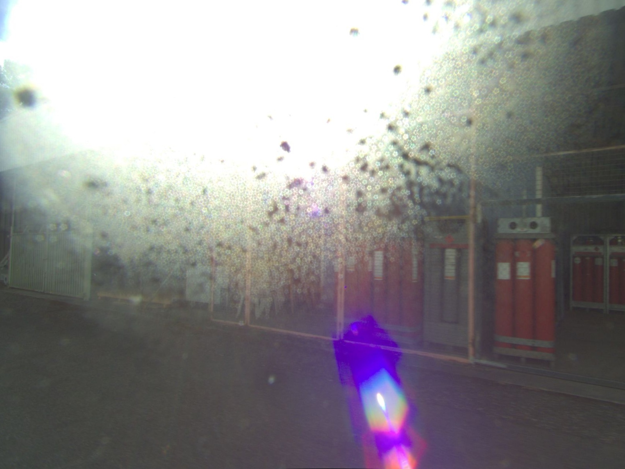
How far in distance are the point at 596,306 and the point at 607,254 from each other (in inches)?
49.7

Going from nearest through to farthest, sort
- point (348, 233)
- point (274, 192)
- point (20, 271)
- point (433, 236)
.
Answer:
point (433, 236)
point (348, 233)
point (20, 271)
point (274, 192)

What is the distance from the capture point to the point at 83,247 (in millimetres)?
10844

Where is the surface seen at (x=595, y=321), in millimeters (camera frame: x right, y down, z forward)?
(6142, 1820, 8014)

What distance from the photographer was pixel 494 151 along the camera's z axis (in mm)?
12445

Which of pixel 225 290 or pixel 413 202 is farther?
pixel 225 290

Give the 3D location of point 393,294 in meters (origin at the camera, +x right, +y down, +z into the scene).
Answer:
(1.21, 0.86, 5.63)

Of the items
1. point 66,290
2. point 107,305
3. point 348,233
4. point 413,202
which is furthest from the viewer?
point 66,290

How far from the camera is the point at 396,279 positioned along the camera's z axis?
563 cm

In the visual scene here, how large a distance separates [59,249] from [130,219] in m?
11.1

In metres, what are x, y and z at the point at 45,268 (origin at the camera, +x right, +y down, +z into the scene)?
(-8.12, 0.99, 12.05)

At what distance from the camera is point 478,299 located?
5.24 meters

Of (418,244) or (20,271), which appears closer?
(418,244)

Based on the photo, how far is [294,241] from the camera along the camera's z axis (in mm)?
16244

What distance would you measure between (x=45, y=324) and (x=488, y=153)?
12704 mm

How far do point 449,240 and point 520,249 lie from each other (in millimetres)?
928

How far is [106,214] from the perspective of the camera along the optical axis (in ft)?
69.5

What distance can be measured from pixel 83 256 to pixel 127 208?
1229cm

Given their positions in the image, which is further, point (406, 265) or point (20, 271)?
point (20, 271)

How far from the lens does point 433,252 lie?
552 centimetres

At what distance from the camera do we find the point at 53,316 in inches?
332

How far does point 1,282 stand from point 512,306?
1728cm

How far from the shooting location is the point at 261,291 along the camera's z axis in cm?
791
